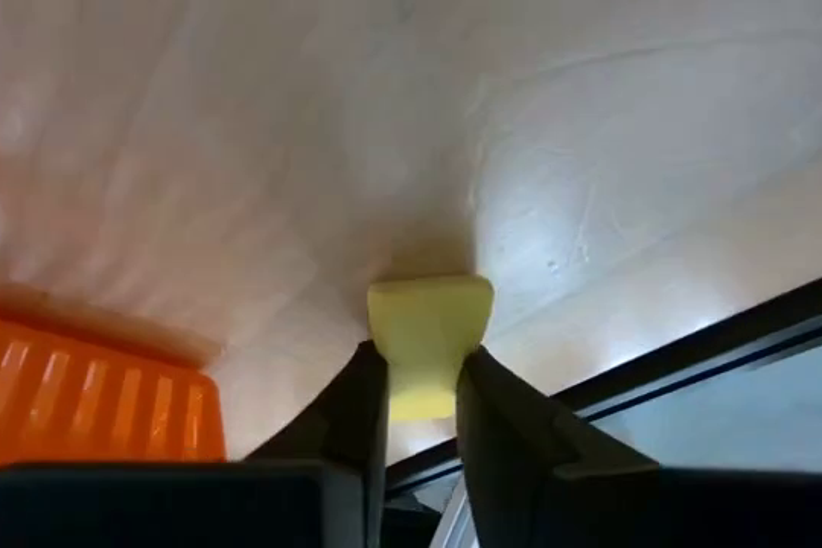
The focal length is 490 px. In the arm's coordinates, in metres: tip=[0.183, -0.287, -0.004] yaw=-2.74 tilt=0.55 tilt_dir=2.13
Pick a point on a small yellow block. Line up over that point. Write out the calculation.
Small yellow block: pixel (428, 341)
Spot straight below the gripper: (417, 364)
Offset right in the picture ≈ 0.001 m
Offset up in the picture ≈ 0.010 m
Picture right, in the arm's axes = (cos(yaw), sin(yaw)) = (cos(-2.74), sin(-2.74)) = (-0.920, -0.391)
Picture up, in the arm's axes = (-sin(yaw), cos(yaw)) = (0.391, -0.920)
Move = offset right × picture right + offset up × picture up = 0.001 × (-0.920, -0.391) + 0.010 × (0.391, -0.920) = (0.003, -0.010) m
Goal = tip + move = (0.183, -0.287) + (0.003, -0.010) = (0.186, -0.297) m
Length of the move = √(0.003² + (-0.010)²) = 0.010 m
Lined up before the move (within 0.02 m)? 0.010 < 0.02, so yes
